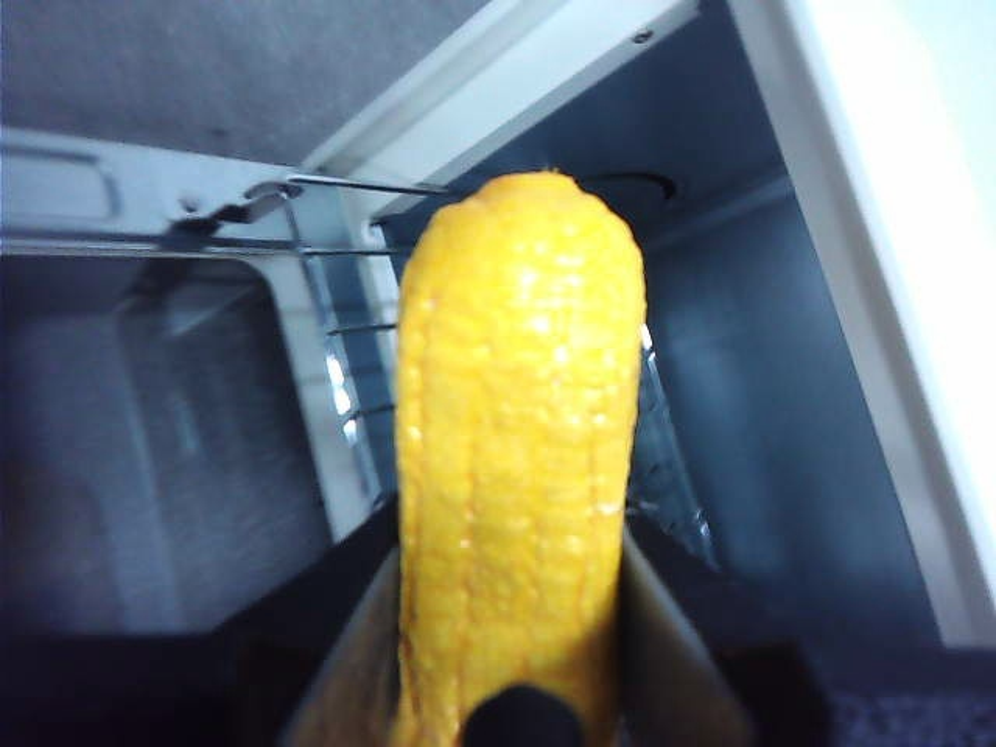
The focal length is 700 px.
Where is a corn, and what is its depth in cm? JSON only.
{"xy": [523, 304], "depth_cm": 9.2}
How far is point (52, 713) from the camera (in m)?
0.055
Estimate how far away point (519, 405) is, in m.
0.095
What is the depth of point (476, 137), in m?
0.222
